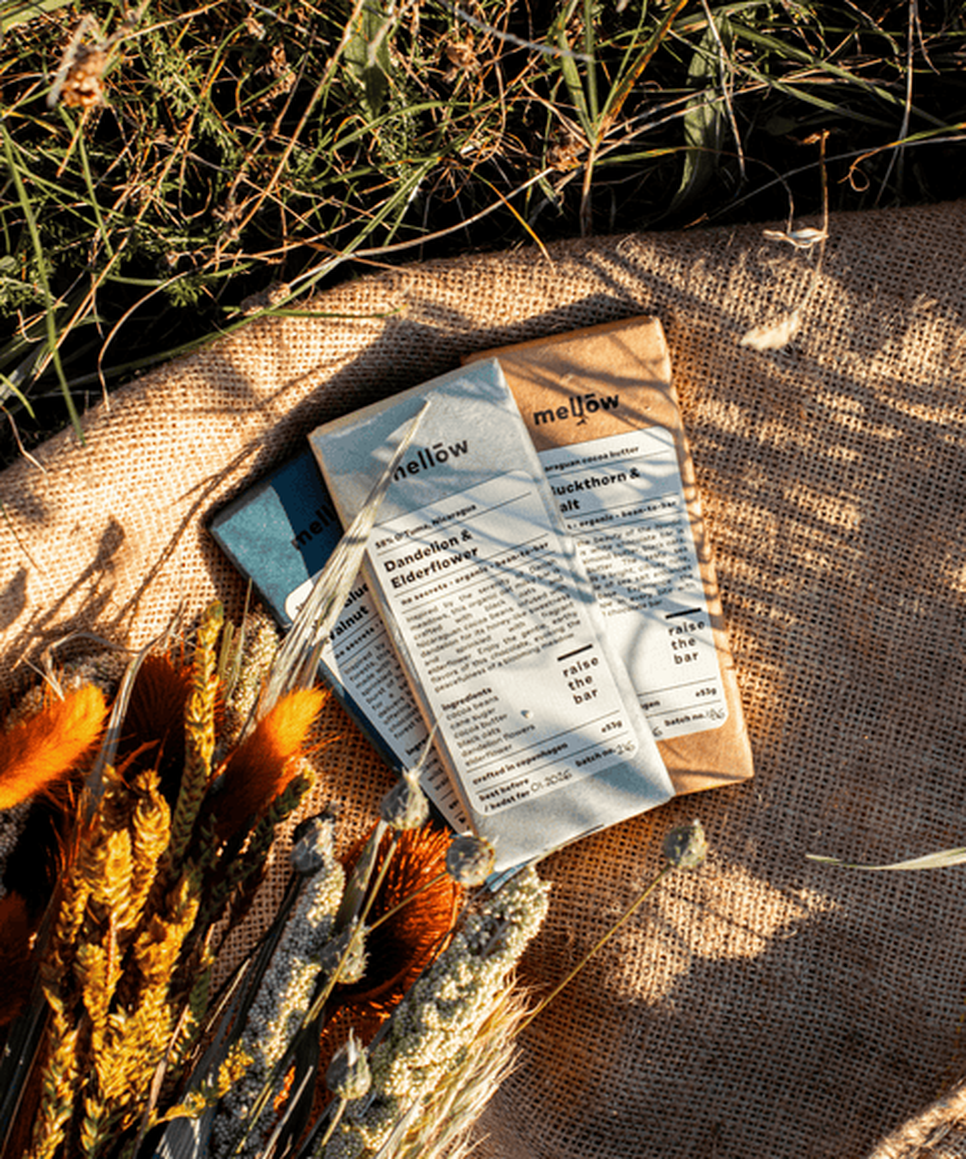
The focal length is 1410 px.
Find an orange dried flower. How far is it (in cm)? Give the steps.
Location: (405, 924)
Endpoints: (367, 1027), (439, 830)
Span in pixels = √((439 − 367)² + (1027 − 830)²) = 210 px
Physical span ≈ 6.3 cm
Depth = focal length × physical span / span in pixels = 1410 × 6.3 / 210 = 42.3 cm
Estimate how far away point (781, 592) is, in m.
0.489
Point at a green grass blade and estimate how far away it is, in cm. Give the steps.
Location: (703, 121)
Endpoints: (681, 208), (711, 29)
Span in pixels = √((711 − 681)² + (208 − 29)²) = 181 px
Physical span ≈ 6.3 cm
Depth = focal length × physical span / span in pixels = 1410 × 6.3 / 181 = 49.1 cm
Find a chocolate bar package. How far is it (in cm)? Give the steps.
Location: (496, 616)
Endpoints: (403, 395), (584, 834)
Span in pixels = √((584 − 403)² + (834 − 395)²) = 475 px
Physical span ≈ 16.2 cm
Depth = focal length × physical span / span in pixels = 1410 × 16.2 / 475 = 48.1 cm
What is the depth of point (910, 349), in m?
0.478
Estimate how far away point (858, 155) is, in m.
0.482
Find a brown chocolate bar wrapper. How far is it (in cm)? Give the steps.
Location: (640, 407)
Endpoints: (576, 330), (737, 777)
Span in pixels = √((737 − 576)² + (777 − 330)²) = 475 px
Physical span ≈ 16.2 cm
Depth = focal length × physical span / span in pixels = 1410 × 16.2 / 475 = 48.1 cm
